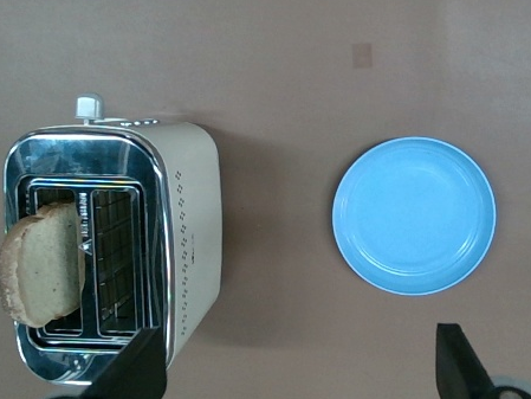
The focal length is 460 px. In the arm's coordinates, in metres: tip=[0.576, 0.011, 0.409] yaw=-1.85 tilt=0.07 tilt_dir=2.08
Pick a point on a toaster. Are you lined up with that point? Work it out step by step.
Toaster: at (141, 180)
Where the gripper would land: (342, 165)
Gap right in the picture ≈ -0.171 m
Gap up in the picture ≈ 0.016 m, ignoring height (the point only appears below the landing spot because of the viewpoint)
Picture right, in the arm's axes = (cos(yaw), sin(yaw)) = (cos(-1.85), sin(-1.85)) = (-0.276, -0.961)
Picture up, in the arm's axes = (-sin(yaw), cos(yaw)) = (0.961, -0.276)
Move = gap right × picture right + gap up × picture up = -0.171 × (-0.276, -0.961) + 0.016 × (0.961, -0.276) = (0.063, 0.160) m
Target = tip + move = (0.576, 0.011) + (0.063, 0.160) = (0.639, 0.171) m
Distance to move = √(0.063² + 0.160²) = 0.172 m
Lined up (within 0.02 m)? 0.172 ≥ 0.02, so no
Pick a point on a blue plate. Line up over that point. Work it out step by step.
Blue plate: at (414, 216)
Where the gripper would land: (342, 165)
Gap right in the picture ≈ 0.089 m
Gap up in the picture ≈ -0.065 m
Picture right, in the arm's axes = (cos(yaw), sin(yaw)) = (cos(-1.85), sin(-1.85)) = (-0.276, -0.961)
Picture up, in the arm's axes = (-sin(yaw), cos(yaw)) = (0.961, -0.276)
Move = gap right × picture right + gap up × picture up = 0.089 × (-0.276, -0.961) + (-0.065) × (0.961, -0.276) = (-0.087, -0.068) m
Target = tip + move = (0.576, 0.011) + (-0.087, -0.068) = (0.489, -0.057) m
Distance to move = √((-0.087)² + (-0.068)²) = 0.110 m
Lined up before moving (within 0.02 m)? 0.110 ≥ 0.02, so no
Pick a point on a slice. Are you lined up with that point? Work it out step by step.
Slice: at (40, 261)
Where the gripper would land: (342, 165)
Gap right in the picture ≈ -0.256 m
Gap up in the picture ≈ -0.050 m
Picture right, in the arm's axes = (cos(yaw), sin(yaw)) = (cos(-1.85), sin(-1.85)) = (-0.276, -0.961)
Picture up, in the arm's axes = (-sin(yaw), cos(yaw)) = (0.961, -0.276)
Move = gap right × picture right + gap up × picture up = -0.256 × (-0.276, -0.961) + (-0.050) × (0.961, -0.276) = (0.023, 0.260) m
Target = tip + move = (0.576, 0.011) + (0.023, 0.260) = (0.599, 0.271) m
Distance to move = √(0.023² + 0.260²) = 0.261 m
Lined up (within 0.02 m)? 0.261 ≥ 0.02, so no
